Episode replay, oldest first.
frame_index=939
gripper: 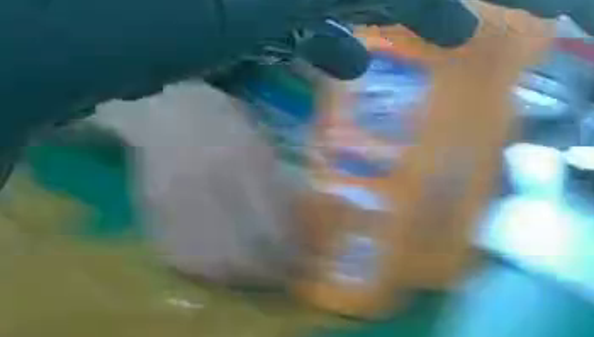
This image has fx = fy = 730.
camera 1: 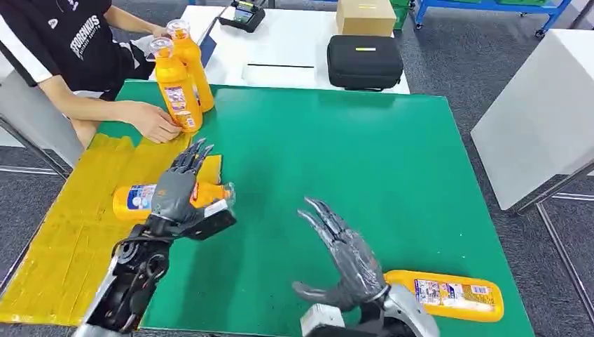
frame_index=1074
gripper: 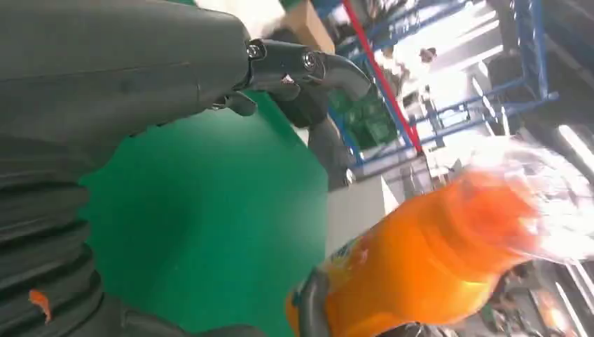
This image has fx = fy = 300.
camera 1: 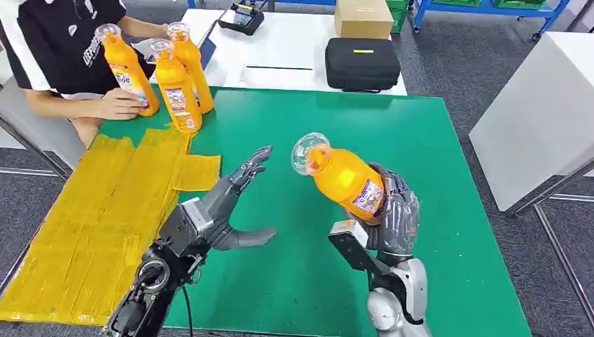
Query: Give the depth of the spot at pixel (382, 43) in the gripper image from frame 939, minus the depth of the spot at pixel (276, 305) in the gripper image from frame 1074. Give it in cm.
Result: -8.8 cm
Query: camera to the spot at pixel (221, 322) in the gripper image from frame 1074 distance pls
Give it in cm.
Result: 44.4 cm
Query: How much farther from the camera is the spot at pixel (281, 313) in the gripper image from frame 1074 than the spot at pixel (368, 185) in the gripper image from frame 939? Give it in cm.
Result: 7.4 cm
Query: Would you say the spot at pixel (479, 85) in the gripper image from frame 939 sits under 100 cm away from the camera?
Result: yes
